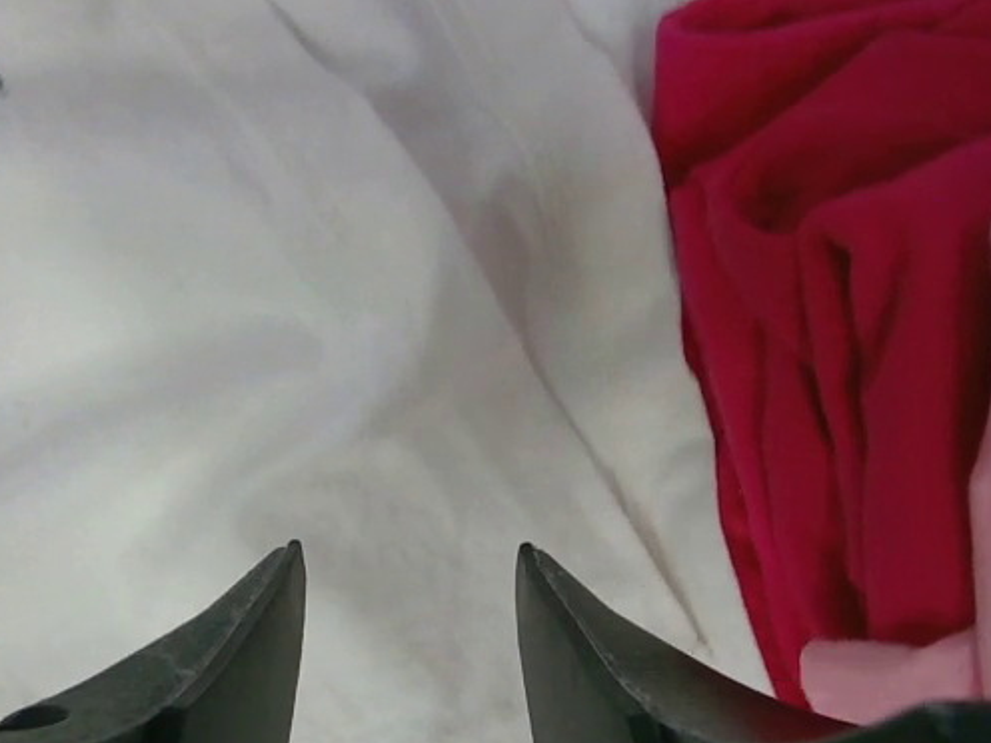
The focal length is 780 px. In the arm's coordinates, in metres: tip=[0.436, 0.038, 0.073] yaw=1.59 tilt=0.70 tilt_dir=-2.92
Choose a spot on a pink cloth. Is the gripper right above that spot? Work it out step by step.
Pink cloth: at (858, 682)
Spot straight below the gripper: (445, 500)
Error right in the picture ≈ 0.086 m
Error up in the picture ≈ -0.022 m
Picture right, in the arm's axes = (cos(yaw), sin(yaw)) = (cos(1.59), sin(1.59)) = (-0.019, 1.000)
Picture up, in the arm's axes = (-sin(yaw), cos(yaw)) = (-1.000, -0.019)
Move = error right * picture right + error up * picture up = 0.086 * (-0.019, 1.000) + (-0.022) * (-1.000, -0.019) = (0.020, 0.086) m
Goal = tip + move = (0.436, 0.038) + (0.020, 0.086) = (0.456, 0.124) m
Distance to move = sqrt(0.020^2 + 0.086^2) = 0.088 m
Lined up (within 0.02 m)? 0.088 >= 0.02, so no
